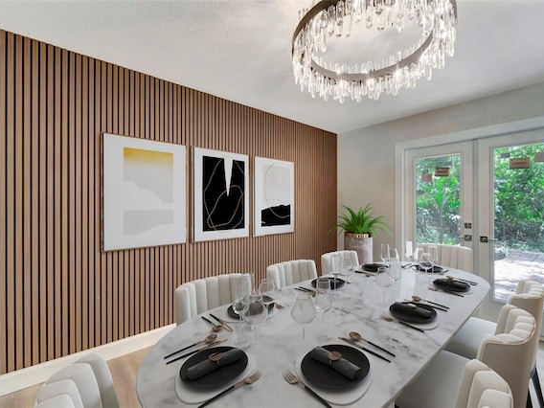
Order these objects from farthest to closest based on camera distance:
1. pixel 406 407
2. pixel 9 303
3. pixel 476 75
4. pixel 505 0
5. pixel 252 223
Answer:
pixel 252 223 > pixel 476 75 > pixel 9 303 > pixel 505 0 > pixel 406 407

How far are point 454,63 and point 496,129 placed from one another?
3.62 ft

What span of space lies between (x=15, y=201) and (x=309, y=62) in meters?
2.38

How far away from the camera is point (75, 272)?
2.15 meters

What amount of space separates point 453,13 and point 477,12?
637 millimetres

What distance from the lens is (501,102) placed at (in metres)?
2.62

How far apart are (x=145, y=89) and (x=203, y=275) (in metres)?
2.03

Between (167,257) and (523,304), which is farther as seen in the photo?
(167,257)

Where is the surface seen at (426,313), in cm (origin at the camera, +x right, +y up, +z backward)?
(79, -56, -123)

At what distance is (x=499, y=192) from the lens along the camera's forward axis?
2700 millimetres

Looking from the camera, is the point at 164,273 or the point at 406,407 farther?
the point at 164,273

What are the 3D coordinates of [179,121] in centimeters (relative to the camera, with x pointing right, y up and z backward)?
(-98, 89, -270)

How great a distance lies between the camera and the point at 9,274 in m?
1.91

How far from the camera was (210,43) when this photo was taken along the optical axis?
196 cm

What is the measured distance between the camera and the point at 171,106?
2.66m

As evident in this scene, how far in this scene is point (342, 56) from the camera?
2053 millimetres

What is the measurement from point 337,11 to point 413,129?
2736 millimetres

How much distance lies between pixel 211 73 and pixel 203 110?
533 millimetres

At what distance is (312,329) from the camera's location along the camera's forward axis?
1179 mm

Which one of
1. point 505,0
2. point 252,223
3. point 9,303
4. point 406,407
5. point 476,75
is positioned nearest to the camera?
point 406,407

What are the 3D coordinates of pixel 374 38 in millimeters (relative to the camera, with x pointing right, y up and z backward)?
(776, 1238, -1828)

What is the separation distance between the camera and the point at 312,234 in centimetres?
400

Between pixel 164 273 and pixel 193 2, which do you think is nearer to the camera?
pixel 193 2
